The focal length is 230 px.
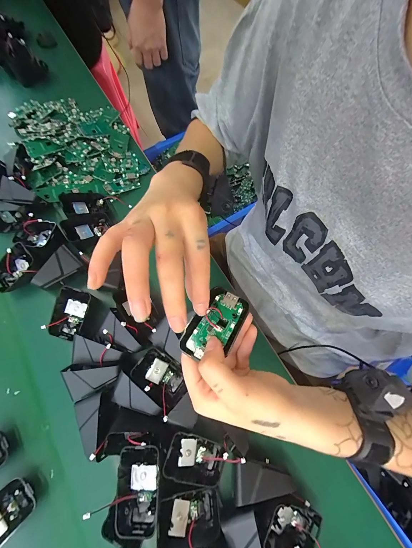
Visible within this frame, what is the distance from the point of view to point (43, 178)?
0.396 m

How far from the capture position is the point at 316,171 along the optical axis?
0.215m

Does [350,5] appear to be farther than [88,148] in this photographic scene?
No

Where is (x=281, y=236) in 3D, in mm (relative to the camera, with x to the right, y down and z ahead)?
(98, -49, 293)

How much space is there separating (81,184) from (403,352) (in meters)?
0.606

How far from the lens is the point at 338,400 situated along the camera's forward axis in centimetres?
21.8

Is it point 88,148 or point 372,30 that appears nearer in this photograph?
point 372,30

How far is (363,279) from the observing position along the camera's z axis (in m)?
0.211

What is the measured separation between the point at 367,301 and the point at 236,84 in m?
0.281

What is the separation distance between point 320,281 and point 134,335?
0.795 feet

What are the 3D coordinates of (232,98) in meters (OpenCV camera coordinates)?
(0.033, -0.214, 0.275)

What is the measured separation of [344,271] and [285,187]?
4.32 inches

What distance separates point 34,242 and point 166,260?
0.318m

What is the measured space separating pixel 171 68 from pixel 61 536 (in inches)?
39.92

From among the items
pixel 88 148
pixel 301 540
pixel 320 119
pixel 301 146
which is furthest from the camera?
pixel 88 148

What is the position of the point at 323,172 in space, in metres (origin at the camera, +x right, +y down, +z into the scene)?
(0.109, -0.095, 0.210)

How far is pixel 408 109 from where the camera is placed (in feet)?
0.454

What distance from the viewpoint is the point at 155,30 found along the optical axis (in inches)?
21.94

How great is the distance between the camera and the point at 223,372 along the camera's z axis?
0.174 m

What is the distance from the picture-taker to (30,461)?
0.280m

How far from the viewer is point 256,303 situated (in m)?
0.421

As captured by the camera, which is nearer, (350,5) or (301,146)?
(350,5)

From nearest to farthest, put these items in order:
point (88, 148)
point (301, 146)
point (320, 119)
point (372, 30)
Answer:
point (372, 30) → point (320, 119) → point (301, 146) → point (88, 148)
